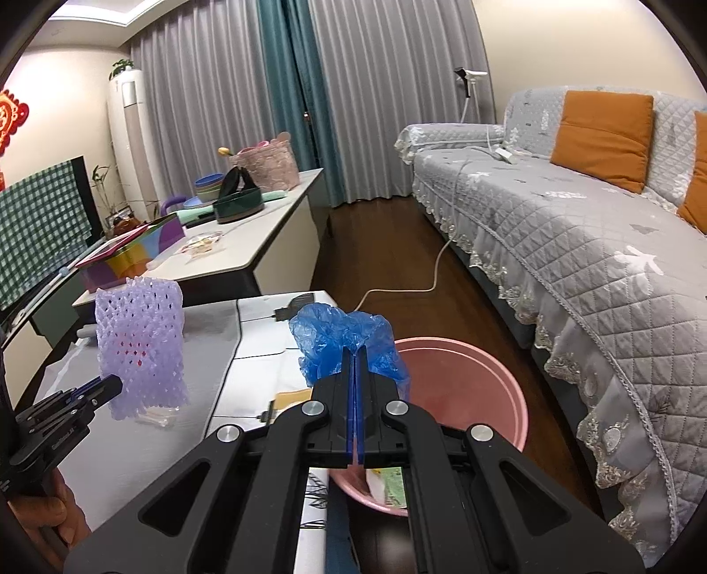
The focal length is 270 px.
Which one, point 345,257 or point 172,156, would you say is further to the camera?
point 172,156

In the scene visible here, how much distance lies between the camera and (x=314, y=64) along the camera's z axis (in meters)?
1.539

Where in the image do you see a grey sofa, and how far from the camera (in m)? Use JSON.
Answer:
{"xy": [575, 247], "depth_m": 0.334}

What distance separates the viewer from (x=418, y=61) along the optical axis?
1537 mm

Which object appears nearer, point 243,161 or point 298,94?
point 243,161

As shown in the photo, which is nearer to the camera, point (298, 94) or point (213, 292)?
point (213, 292)

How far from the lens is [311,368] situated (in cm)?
12.7

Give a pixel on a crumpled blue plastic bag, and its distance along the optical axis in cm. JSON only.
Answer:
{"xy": [349, 340], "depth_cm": 12.5}

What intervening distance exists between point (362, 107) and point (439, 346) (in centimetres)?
204.7

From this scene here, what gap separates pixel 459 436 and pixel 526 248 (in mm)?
550

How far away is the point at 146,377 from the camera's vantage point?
178mm

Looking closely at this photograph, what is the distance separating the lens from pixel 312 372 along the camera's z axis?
0.418ft

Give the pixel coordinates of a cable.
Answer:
[424, 291]

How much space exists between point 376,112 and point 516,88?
110.3cm

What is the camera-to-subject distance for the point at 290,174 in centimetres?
87.9

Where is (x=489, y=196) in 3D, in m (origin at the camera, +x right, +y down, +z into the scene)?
(0.361, -0.247, 0.625)

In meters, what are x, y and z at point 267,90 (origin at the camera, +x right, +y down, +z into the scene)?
(-0.671, -1.568, 1.629)

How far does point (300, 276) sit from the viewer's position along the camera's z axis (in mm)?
682

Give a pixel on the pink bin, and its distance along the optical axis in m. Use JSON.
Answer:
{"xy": [469, 389], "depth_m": 0.359}

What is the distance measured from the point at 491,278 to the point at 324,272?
2.360ft

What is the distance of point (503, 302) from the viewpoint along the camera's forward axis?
654 mm
